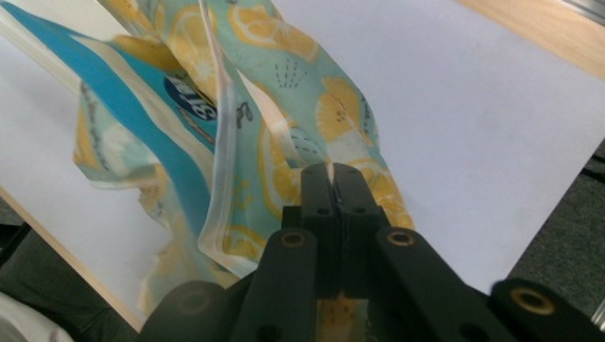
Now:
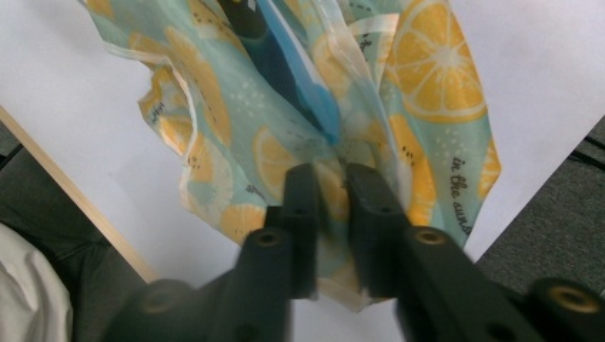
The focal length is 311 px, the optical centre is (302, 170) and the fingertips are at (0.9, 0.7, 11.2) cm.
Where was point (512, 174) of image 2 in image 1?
[497, 242]
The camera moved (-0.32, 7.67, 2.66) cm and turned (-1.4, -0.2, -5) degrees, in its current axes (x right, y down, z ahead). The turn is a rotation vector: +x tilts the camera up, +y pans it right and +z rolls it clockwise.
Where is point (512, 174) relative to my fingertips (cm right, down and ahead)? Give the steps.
In image 1: (497, 242)
Lens distortion: small
Without the rotation = (497, 242) rotated by (1.4, 0.2, 5) degrees = (491, 251)
Disparity in y = 251 - 174 = 77 px
Pixels from centre = 251 - 170 = 81 px
Depth = (focal length × move down - pixels from centre × move ahead) / disparity = (311 × 7.67 - 81 × 2.66) / 77 = (2385.37 - 215.46) / 77 = 2169.91 / 77 = 28.2 cm
Right of the camera ≈ 19.3 cm
Down from the camera ≈ 0.4 cm
Offset = (right, down, depth) - fingertips = (19.3, 0.4, 28.2) - (0.9, 0.7, 11.2) = (18.4, -0.3, 17.0) cm
If I closed now, would that point be between the fingertips? no
